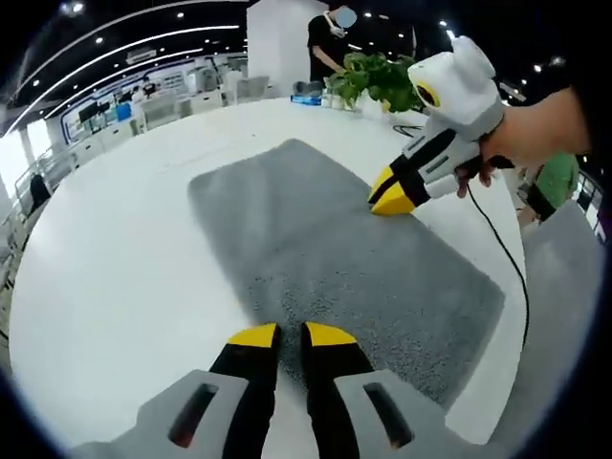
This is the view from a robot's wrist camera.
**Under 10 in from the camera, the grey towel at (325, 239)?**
Yes.

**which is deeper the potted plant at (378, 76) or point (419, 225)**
potted plant at (378, 76)

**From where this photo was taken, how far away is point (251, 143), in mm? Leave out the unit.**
375

